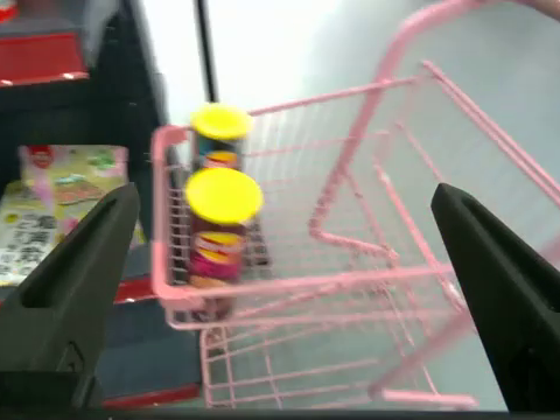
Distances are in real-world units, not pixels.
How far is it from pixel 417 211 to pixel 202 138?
47.77 inches

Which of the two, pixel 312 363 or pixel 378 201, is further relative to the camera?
pixel 378 201

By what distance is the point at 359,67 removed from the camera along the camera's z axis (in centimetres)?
229.0

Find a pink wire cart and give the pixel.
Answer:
[397, 280]

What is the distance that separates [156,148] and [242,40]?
213.6cm

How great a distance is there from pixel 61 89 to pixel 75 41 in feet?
1.258

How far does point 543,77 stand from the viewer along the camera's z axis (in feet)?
7.494

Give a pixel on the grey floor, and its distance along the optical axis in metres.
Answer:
[349, 47], 2.451 metres

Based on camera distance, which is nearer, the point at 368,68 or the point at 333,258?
the point at 333,258

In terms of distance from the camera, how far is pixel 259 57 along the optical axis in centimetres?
230.9

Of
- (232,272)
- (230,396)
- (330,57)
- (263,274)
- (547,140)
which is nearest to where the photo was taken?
(232,272)

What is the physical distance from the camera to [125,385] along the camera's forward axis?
0.909 m

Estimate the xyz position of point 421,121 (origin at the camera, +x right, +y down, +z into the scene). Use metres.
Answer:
(0.682, -0.425, 1.912)

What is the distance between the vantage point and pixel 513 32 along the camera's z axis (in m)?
2.703

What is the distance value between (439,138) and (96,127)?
156.1 cm

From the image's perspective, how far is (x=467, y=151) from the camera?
175.6 cm

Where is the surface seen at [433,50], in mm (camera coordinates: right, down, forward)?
(963, -1005, 2495)

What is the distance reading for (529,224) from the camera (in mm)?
1488

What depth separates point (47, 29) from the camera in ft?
1.123
